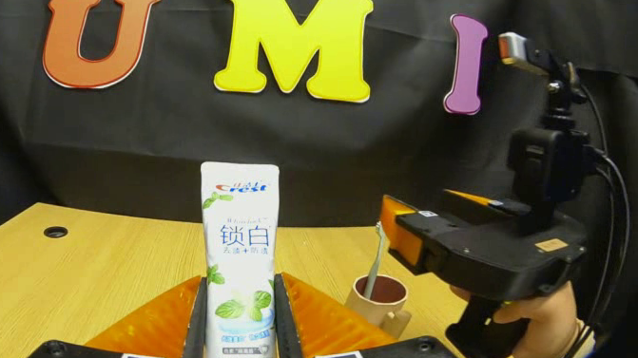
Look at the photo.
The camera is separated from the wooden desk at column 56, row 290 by 27.8 centimetres.
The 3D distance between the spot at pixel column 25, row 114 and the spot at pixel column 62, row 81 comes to 12.6 centimetres.
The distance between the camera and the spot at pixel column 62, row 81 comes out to 44.0 centimetres.
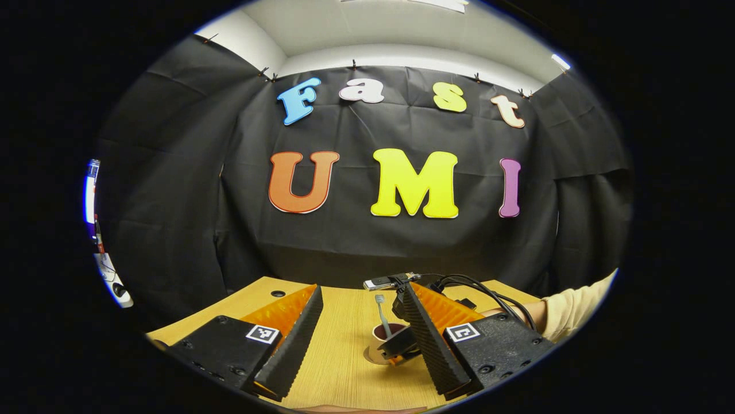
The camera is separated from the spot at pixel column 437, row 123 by 69.4 centimetres.
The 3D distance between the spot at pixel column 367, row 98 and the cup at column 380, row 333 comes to 98.3 centimetres.
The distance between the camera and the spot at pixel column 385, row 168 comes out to 68.9 centimetres.
